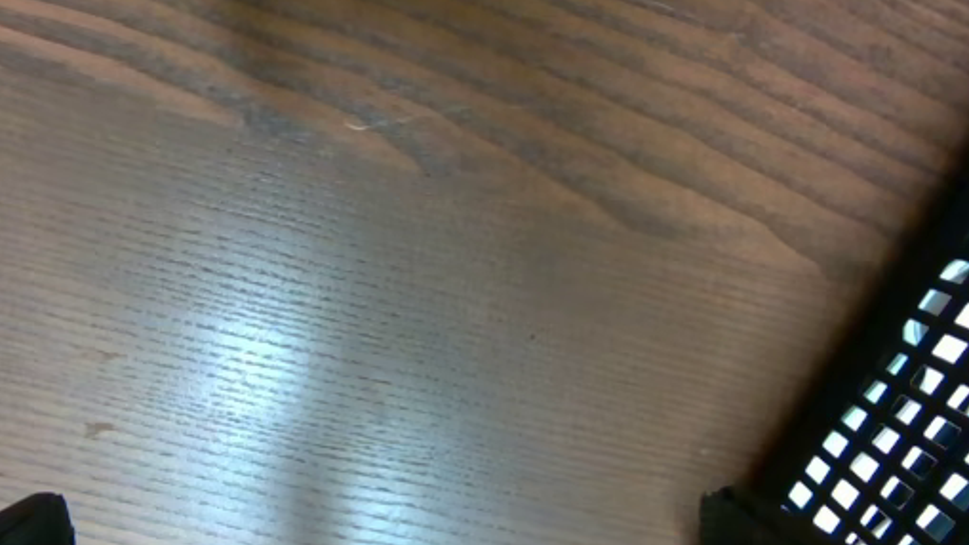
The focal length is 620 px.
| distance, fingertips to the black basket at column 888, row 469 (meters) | 0.204 |
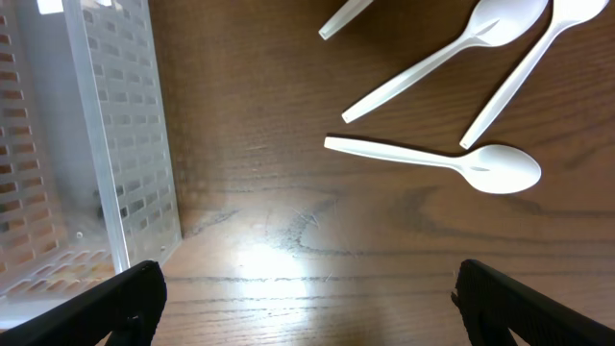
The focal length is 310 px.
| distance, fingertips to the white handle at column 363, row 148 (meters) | 0.161 |
